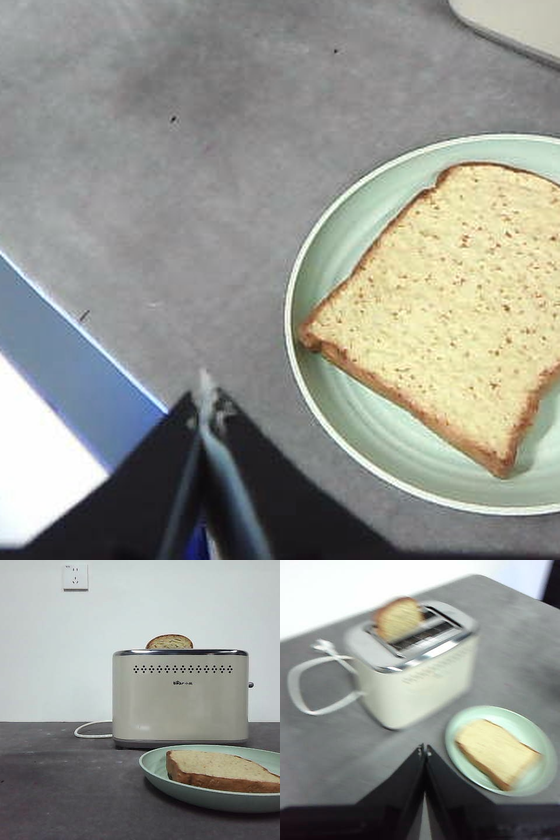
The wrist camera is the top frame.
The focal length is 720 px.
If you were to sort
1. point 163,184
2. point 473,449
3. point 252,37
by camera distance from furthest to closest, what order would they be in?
point 252,37, point 163,184, point 473,449

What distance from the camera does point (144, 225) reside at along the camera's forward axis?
1.532ft

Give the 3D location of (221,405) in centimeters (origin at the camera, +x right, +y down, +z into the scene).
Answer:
(-1.0, 2.1, 12.2)

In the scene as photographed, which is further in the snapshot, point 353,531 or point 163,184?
point 163,184

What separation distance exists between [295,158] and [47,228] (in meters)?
0.18

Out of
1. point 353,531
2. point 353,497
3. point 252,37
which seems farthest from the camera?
point 252,37

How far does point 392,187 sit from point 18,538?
287 millimetres

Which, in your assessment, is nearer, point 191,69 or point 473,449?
point 473,449

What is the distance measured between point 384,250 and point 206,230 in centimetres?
12.0

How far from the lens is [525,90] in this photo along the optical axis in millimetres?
438

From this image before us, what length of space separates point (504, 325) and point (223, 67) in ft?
0.91

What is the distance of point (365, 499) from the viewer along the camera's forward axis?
358 millimetres

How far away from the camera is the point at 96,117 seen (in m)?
0.53

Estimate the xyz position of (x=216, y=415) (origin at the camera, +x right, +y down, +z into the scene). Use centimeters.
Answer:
(-1.0, 2.2, 11.7)

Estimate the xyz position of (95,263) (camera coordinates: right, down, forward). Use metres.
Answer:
(-0.121, -0.011, 0.463)

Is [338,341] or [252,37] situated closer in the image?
[338,341]

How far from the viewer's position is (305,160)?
0.46 m

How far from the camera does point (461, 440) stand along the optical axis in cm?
33.7

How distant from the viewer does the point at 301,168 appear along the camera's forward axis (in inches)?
17.85

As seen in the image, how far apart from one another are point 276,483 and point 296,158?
377 millimetres

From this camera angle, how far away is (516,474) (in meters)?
0.35

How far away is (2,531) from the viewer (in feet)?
1.29

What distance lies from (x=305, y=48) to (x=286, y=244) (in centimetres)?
15.5
